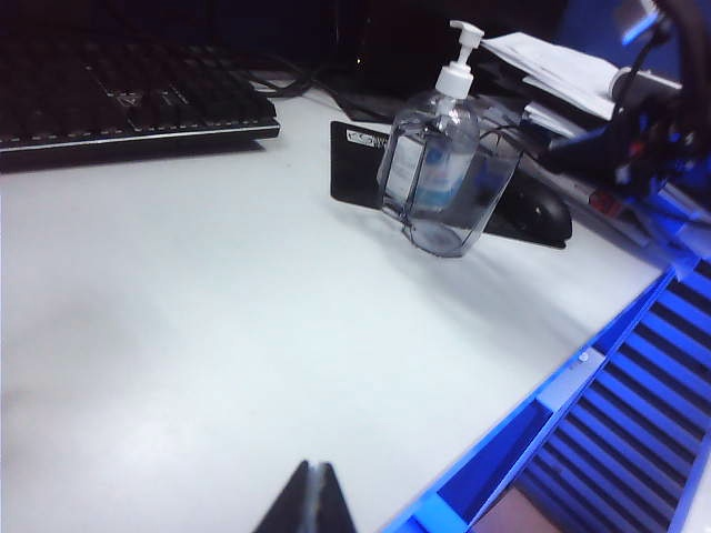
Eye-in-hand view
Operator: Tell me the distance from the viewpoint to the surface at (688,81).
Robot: Measured from the camera, the surface at (688,81) is 0.309 meters away.
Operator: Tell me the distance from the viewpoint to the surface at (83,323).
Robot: Measured from the camera, the surface at (83,323) is 0.279 meters away.
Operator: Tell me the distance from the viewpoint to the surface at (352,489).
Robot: Measured from the camera, the surface at (352,489) is 0.245 meters away.
